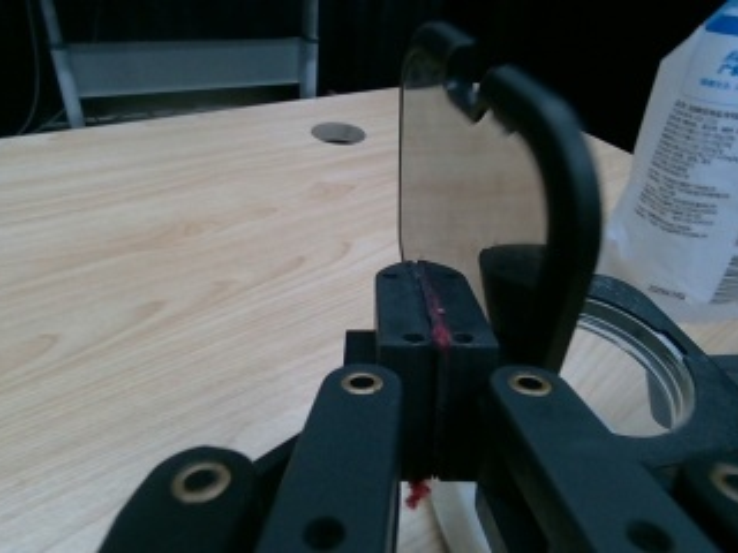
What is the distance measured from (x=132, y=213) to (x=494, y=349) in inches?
11.83

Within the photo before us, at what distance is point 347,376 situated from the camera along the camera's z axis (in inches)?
2.84

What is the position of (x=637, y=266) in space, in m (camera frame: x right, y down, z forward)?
(0.160, -0.006, 0.298)

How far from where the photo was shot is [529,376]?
0.242 ft

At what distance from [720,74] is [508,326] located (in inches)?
8.45

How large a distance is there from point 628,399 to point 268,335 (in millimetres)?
180

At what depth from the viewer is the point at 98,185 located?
1.119ft

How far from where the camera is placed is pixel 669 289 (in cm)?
29.1

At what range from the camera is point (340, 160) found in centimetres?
41.2

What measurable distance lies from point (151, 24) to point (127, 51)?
4.09 inches

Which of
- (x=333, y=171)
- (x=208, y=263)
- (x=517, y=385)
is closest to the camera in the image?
(x=517, y=385)

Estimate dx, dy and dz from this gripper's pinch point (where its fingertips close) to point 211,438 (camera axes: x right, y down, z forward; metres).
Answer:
(-0.073, 0.059, 0.089)

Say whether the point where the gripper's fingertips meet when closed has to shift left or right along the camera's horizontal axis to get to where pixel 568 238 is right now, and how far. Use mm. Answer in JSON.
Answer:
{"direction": "right", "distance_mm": 22}

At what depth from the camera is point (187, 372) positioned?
0.747 feet

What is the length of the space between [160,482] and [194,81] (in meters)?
1.670

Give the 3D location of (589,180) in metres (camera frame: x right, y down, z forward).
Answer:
(0.034, -0.015, 0.076)

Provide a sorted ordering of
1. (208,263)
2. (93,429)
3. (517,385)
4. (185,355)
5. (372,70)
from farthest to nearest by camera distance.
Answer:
(372,70) → (208,263) → (185,355) → (93,429) → (517,385)

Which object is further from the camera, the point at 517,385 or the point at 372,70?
the point at 372,70

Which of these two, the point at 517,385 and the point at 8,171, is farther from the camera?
the point at 8,171

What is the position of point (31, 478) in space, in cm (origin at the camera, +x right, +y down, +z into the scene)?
(-12.4, 7.4, 18.2)

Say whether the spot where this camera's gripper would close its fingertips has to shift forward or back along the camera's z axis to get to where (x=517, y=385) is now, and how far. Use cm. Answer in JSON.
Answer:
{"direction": "back", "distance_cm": 4.2}

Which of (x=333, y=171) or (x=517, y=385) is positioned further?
(x=333, y=171)

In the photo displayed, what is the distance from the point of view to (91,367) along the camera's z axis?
22.4 cm

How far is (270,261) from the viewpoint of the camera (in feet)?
0.975

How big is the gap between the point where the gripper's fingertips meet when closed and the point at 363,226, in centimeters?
22.8

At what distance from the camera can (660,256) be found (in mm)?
283
